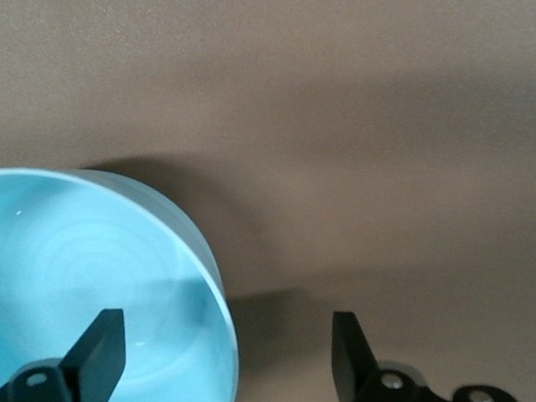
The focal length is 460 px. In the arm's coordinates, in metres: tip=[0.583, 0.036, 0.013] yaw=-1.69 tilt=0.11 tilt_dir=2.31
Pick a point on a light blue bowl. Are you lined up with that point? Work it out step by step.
Light blue bowl: pixel (4, 261)
Going straight down, the gripper lands at: (231, 329)
Error right in the picture: about -0.088 m
Error up in the picture: about 0.021 m
Picture right, in the arm's axes = (cos(yaw), sin(yaw)) = (cos(-1.69), sin(-1.69)) = (-0.119, -0.993)
Picture up, in the arm's axes = (-sin(yaw), cos(yaw)) = (0.993, -0.119)
Move = error right * picture right + error up * picture up = -0.088 * (-0.119, -0.993) + 0.021 * (0.993, -0.119) = (0.031, 0.085) m
New position = tip + move = (0.583, 0.036) + (0.031, 0.085) = (0.614, 0.121) m
Distance to move = sqrt(0.031^2 + 0.085^2) = 0.090 m
Lined up (within 0.02 m)? 0.090 >= 0.02, so no
